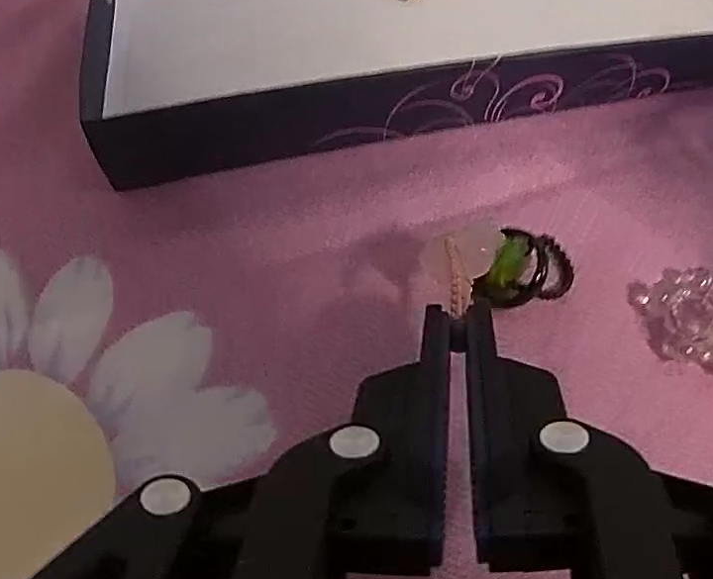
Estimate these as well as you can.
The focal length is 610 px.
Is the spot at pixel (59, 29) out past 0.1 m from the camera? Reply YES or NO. YES
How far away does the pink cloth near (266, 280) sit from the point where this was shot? ~0.165 m
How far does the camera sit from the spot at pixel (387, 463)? ~0.085 m
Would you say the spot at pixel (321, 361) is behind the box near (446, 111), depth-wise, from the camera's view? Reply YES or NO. NO
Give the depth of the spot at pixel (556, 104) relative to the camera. ~0.192 m
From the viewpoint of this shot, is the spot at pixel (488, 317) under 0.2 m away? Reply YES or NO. YES
